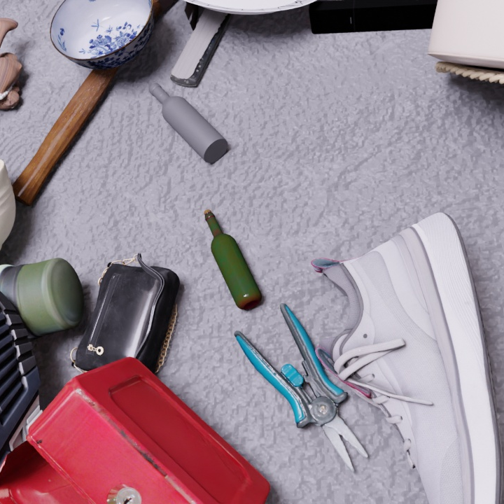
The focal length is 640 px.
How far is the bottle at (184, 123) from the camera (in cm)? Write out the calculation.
Opposite edges: (150, 85), (222, 157)
Real span ≈ 10.4 cm
Apparent span = sqrt((222 - 150)^2 + (157 - 85)^2) = 102 px
Distance = focal length * real span / apparent span = 640 * 10.4 / 102 = 65.3 cm
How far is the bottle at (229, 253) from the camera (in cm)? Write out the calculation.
Opposite edges: (205, 210), (252, 308)
Real span ≈ 10.0 cm
Apparent span = sqrt((252 - 205)^2 + (308 - 210)^2) = 109 px
Distance = focal length * real span / apparent span = 640 * 10.0 / 109 = 58.7 cm
